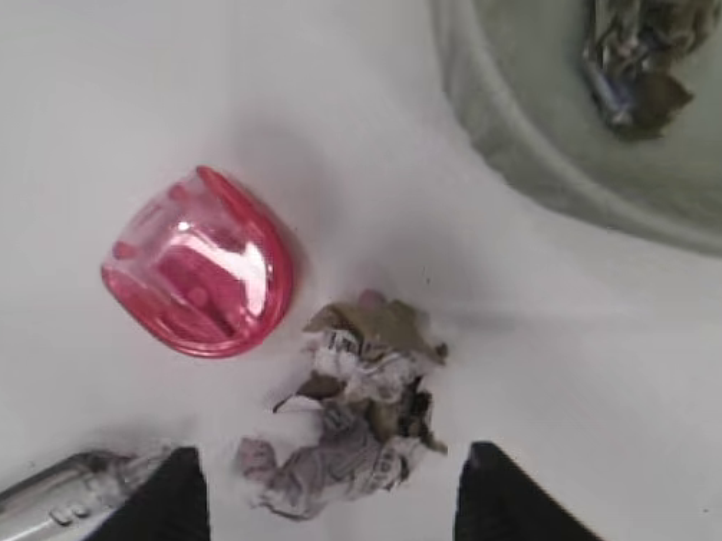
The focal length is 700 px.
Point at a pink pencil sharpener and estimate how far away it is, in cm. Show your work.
Position in the image: (200, 261)
Opposite edges: (143, 206), (270, 333)
Size in the image = √((270 − 143)² + (333 − 206)²) = 180 px
Actual size ≈ 4.1 cm
Distance = focal length × actual size ÷ size in the image = 700 × 4.1 ÷ 180 = 15.9 cm
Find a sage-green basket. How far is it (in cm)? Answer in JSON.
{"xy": [518, 137], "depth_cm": 16.5}
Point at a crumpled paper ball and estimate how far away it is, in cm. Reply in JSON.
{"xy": [346, 416], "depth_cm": 16.0}
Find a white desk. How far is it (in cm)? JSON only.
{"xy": [46, 129], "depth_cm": 17.3}
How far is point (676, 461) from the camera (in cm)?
17.1
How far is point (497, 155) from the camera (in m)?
0.167
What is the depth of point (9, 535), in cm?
17.4
